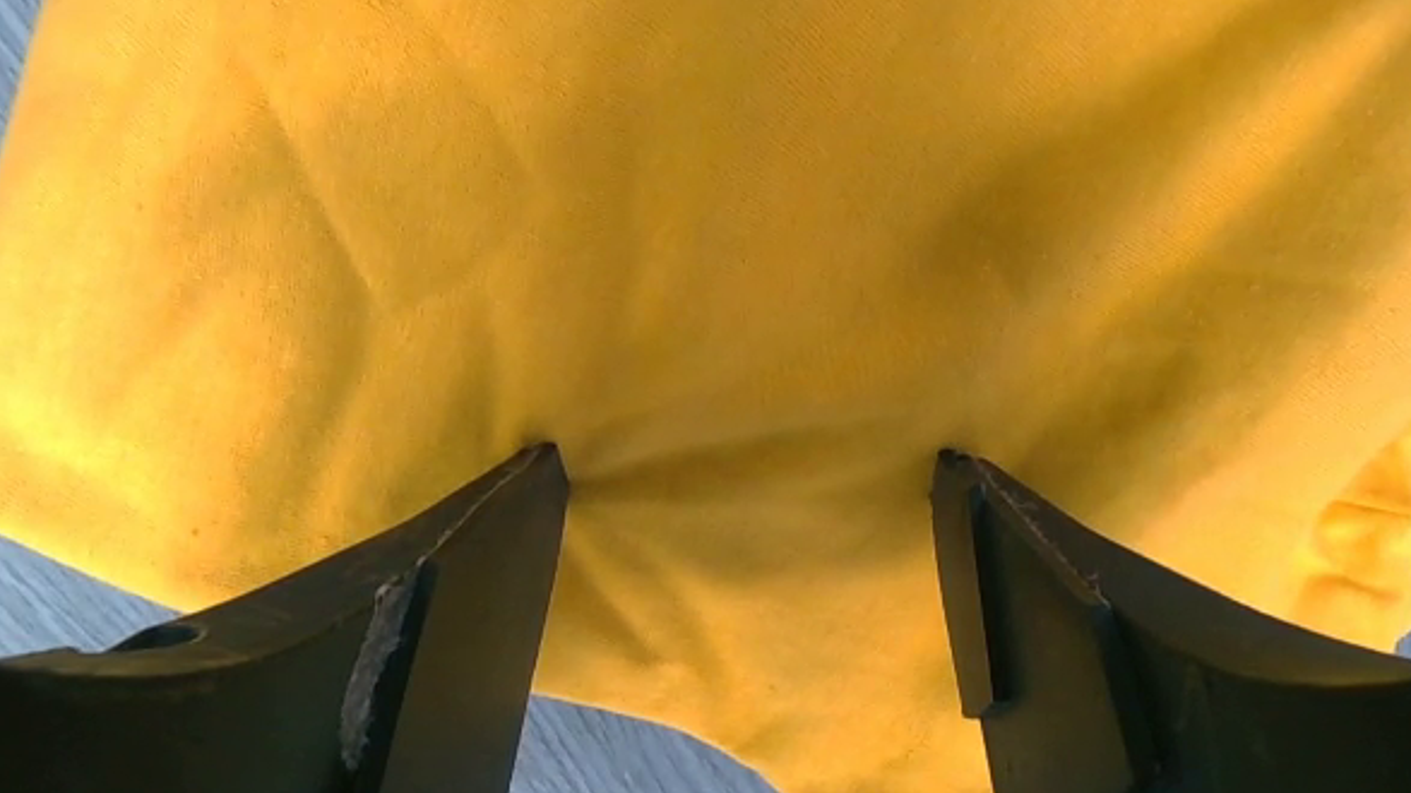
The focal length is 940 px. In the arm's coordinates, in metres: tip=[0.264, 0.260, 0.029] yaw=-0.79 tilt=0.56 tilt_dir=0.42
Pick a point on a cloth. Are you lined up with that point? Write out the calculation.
Cloth: pixel (746, 147)
Where the gripper would land: (745, 477)
Gap right in the image ≈ 0.000 m
Gap up in the image ≈ 0.052 m
Image right, in the arm's axes = (cos(yaw), sin(yaw)) = (cos(-0.79), sin(-0.79)) = (0.704, -0.710)
Image up, in the arm's axes = (-sin(yaw), cos(yaw)) = (0.710, 0.704)
Move = gap right × image right + gap up × image up = 0.000 × (0.704, -0.710) + 0.052 × (0.710, 0.704) = (0.037, 0.037) m
Goal = tip + move = (0.264, 0.260) + (0.037, 0.037) = (0.301, 0.297) m
Distance to move = √(0.037² + 0.037²) = 0.052 m
Lined up (within 0.02 m)? 0.052 ≥ 0.02, so no
